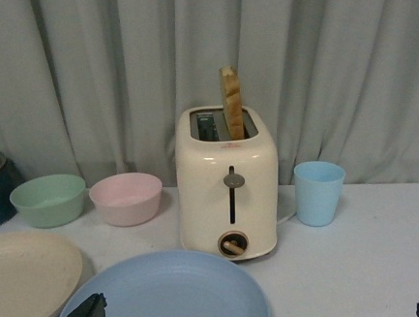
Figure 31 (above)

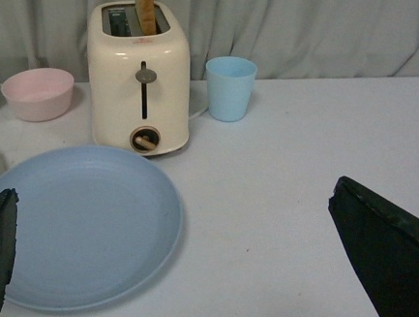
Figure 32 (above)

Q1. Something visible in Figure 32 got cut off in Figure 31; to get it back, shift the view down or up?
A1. down

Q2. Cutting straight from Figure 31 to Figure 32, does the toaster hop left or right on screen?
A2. left

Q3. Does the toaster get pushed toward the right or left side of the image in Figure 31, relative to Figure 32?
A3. right

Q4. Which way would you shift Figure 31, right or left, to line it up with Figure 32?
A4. left

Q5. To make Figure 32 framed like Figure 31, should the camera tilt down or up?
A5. up

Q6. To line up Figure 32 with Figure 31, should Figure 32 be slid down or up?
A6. down

